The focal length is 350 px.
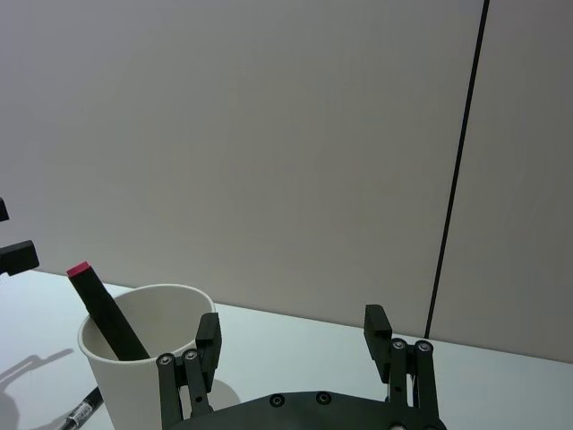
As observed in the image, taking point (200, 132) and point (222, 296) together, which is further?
point (222, 296)

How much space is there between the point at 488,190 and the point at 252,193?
0.770 ft

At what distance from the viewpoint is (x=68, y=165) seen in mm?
444

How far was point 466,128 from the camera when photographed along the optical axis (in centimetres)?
31.2

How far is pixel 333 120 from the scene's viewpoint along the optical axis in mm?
340

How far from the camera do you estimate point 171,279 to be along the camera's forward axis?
466 mm

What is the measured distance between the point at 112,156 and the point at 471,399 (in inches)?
18.29

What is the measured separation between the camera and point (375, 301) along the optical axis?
39.9cm

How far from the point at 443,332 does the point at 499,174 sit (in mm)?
185

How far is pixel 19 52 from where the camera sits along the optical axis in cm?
40.5

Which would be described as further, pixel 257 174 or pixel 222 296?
pixel 222 296

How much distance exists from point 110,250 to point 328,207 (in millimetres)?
305

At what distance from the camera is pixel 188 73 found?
36.1 cm

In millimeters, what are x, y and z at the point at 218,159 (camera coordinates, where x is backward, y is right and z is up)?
(-387, -73, 61)

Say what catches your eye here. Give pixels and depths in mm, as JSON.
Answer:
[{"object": "cup", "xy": [149, 363], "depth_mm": 208}]

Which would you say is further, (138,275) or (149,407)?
(138,275)

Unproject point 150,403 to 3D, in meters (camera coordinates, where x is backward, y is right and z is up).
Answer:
(-0.223, -0.085, -0.120)

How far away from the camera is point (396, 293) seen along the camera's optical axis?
38.8 centimetres
